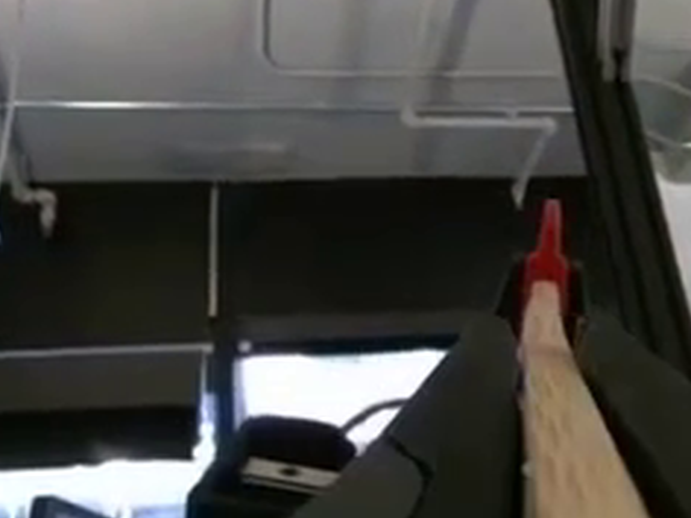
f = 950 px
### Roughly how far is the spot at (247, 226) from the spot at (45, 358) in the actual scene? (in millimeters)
It comes to 826 millimeters.

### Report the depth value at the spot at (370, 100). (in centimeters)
Estimated at 323.3 centimeters.

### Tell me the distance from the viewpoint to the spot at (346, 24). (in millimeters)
About 2870 millimeters from the camera.

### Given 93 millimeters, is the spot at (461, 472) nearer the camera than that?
Yes

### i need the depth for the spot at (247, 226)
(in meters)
Roughly 3.579 meters.

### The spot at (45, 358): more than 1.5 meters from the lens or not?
Yes

